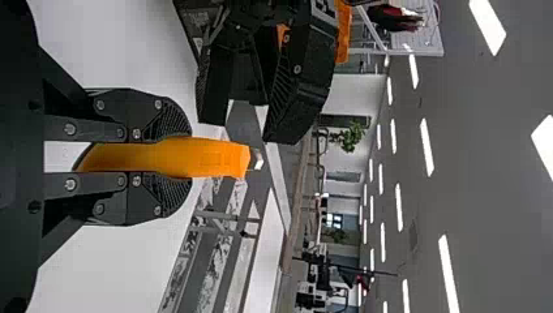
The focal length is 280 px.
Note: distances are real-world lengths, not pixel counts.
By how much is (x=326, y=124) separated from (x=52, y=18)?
10.769 metres

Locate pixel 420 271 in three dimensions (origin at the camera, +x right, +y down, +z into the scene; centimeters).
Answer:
(259.8, 217.2, 523.3)

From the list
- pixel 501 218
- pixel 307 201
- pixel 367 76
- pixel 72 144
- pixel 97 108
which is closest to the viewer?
pixel 97 108

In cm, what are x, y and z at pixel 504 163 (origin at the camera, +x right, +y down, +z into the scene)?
(232.2, 8.7, 292.2)

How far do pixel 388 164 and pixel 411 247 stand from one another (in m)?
3.287

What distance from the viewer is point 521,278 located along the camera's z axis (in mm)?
2489

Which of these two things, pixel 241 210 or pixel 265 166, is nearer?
pixel 241 210

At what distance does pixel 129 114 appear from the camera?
15.6cm

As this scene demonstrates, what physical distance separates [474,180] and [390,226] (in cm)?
501.9

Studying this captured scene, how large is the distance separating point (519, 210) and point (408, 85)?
17.642ft

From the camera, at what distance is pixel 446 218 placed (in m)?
4.265

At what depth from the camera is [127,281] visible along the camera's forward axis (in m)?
0.453

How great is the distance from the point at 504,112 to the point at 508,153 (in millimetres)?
470

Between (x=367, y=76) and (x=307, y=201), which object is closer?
(x=307, y=201)

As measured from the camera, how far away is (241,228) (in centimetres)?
340.3

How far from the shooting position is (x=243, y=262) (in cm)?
346.6

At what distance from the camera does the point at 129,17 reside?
421 mm

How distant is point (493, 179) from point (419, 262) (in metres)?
2.888

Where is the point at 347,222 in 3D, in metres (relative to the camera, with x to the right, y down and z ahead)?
(3.183, 3.206, 13.521)

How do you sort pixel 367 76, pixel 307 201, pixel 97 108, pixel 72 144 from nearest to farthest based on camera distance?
1. pixel 97 108
2. pixel 72 144
3. pixel 307 201
4. pixel 367 76

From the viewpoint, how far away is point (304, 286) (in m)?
8.659

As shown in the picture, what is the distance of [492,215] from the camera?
9.989ft

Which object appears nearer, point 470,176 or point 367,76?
point 470,176
